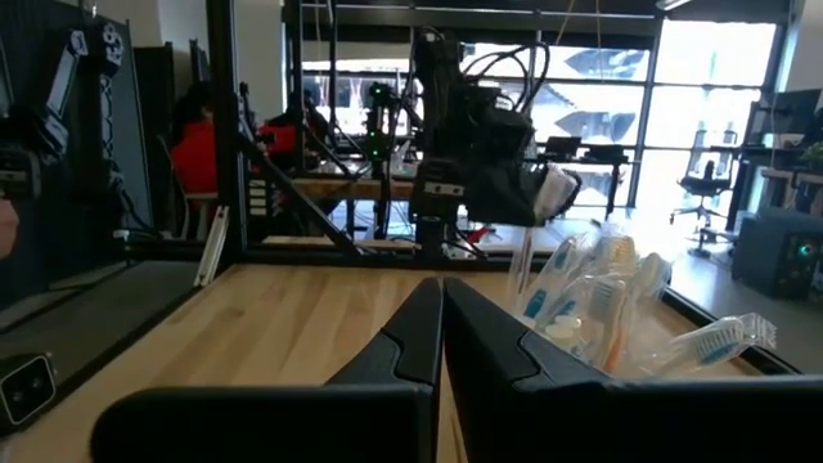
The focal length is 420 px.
The plastic-wrapped toothbrush at pixel (713, 345) is roughly 2.0cm across.
The distance between the lens and the plastic-wrapped toothbrush at pixel (713, 345) is 22.5cm.
